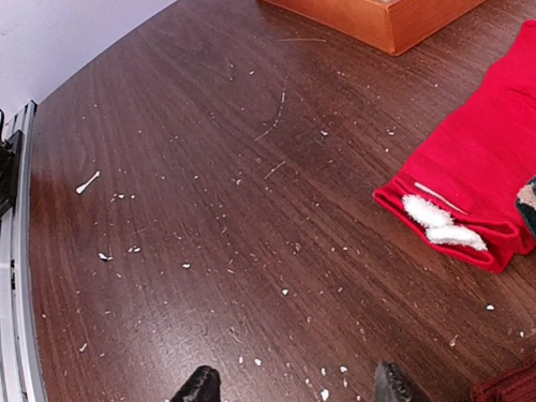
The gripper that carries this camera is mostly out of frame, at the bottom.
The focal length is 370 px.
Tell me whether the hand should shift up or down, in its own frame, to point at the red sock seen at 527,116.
up
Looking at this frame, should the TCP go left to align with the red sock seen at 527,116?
no
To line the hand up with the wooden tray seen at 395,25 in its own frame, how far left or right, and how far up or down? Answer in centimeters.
8.0 centimeters to the right / 10.2 centimeters up
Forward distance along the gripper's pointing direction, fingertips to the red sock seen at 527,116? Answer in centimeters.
~13.4 centimeters
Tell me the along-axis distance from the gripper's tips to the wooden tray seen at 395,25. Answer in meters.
~0.225 meters
